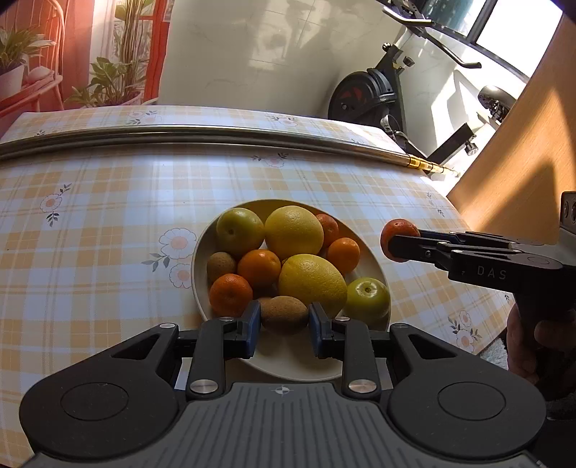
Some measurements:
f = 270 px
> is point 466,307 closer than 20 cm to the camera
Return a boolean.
false
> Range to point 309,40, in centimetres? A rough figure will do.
about 118 cm
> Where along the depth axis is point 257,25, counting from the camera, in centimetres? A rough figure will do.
about 104 cm
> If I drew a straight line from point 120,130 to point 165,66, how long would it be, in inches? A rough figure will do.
about 44 in
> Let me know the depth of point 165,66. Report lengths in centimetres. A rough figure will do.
about 105 cm
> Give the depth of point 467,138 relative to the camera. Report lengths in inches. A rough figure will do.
about 30 in
